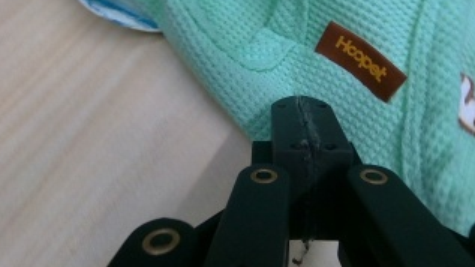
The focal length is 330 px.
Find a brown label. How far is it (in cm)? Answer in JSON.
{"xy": [343, 47], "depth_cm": 10.0}
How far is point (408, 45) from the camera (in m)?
0.116
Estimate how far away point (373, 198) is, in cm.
6.3
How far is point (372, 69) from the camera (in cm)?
10.6
